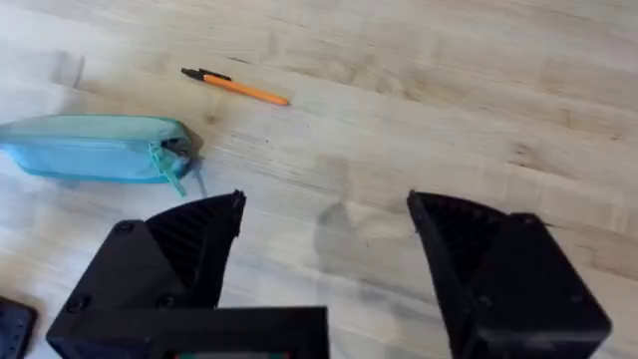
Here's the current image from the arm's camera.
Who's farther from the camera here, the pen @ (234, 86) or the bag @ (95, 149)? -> The pen
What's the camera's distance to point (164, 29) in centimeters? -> 49.0 cm
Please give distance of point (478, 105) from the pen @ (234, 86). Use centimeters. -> 29.9 cm
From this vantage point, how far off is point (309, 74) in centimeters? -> 45.9 cm
